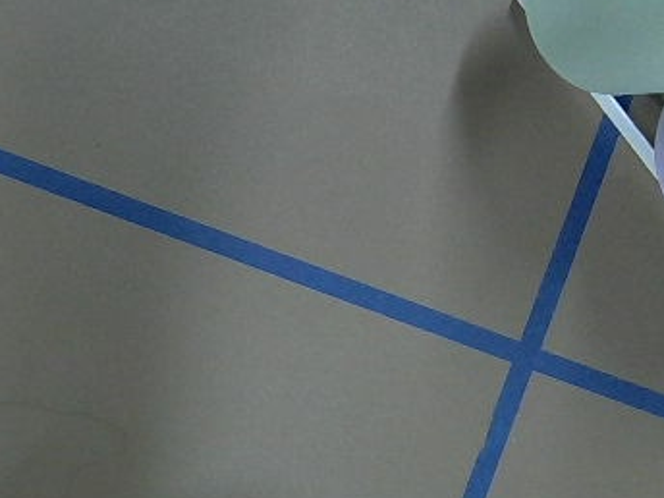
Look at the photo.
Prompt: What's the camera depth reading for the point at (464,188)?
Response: It's about 39.5 cm away.

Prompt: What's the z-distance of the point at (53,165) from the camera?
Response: Looks like 37.7 cm.

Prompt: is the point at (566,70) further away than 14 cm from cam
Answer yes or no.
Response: Yes

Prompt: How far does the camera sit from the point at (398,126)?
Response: It's 39.1 cm away.

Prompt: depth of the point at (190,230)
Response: It's roughly 38.4 cm from the lens.

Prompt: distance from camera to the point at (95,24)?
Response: Approximately 37.7 cm.

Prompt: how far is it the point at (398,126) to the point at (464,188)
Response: It comes to 4.0 cm.

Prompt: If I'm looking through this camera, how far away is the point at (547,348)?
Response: Close to 40.0 cm.

